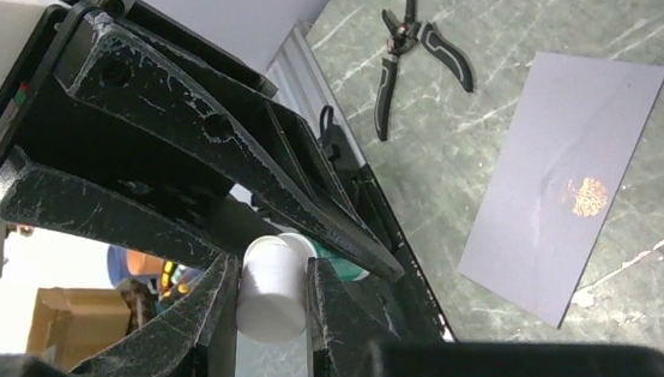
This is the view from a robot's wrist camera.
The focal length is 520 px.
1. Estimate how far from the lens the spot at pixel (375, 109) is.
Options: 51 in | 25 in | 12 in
25 in
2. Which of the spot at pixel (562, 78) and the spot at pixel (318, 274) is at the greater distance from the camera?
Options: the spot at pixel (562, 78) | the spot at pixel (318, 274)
the spot at pixel (562, 78)
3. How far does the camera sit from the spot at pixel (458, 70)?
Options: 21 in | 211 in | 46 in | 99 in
21 in
